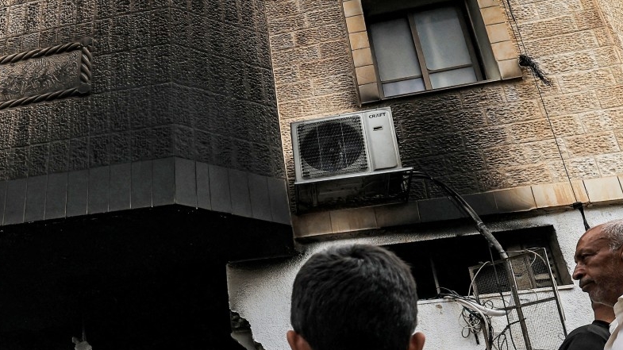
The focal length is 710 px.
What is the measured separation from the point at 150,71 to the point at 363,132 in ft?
7.16

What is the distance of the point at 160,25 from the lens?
286 inches

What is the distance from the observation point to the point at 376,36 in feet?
28.7

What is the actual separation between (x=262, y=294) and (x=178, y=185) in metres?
1.39

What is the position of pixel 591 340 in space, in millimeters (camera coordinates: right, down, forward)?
(1109, 678, 3029)

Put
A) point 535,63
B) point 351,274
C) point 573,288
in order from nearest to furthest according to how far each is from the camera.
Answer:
point 351,274 → point 573,288 → point 535,63

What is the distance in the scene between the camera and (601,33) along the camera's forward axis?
8.06 meters

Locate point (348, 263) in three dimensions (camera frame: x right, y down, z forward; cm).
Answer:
(8, 21, 167)

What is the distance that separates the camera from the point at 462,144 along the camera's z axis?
744 centimetres

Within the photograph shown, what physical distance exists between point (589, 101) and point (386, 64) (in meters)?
2.15

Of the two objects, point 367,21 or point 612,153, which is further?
point 367,21

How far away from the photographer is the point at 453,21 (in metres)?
8.80

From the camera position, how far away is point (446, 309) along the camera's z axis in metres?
6.47

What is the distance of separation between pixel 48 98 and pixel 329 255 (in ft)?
19.3

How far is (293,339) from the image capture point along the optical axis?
5.46 feet

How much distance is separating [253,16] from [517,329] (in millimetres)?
4189

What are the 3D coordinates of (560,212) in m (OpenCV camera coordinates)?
(2.25, 0.36, 6.94)

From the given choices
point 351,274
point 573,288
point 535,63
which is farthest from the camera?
point 535,63

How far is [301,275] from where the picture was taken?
1.71m

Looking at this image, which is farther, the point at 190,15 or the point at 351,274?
the point at 190,15

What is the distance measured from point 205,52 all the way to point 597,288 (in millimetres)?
5055

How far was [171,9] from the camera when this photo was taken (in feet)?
24.3

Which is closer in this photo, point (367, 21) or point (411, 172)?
point (411, 172)
